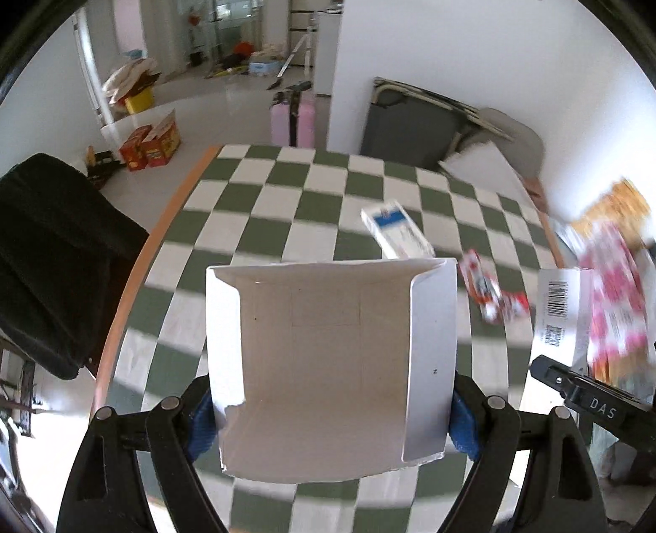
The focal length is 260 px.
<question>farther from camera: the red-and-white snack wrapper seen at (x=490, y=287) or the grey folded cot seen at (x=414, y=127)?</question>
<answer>The grey folded cot, I'd say.</answer>
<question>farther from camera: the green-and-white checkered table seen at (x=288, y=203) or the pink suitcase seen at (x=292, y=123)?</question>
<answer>The pink suitcase, I'd say.</answer>
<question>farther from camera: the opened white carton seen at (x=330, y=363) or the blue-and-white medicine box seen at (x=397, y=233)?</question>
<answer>The blue-and-white medicine box, I'd say.</answer>
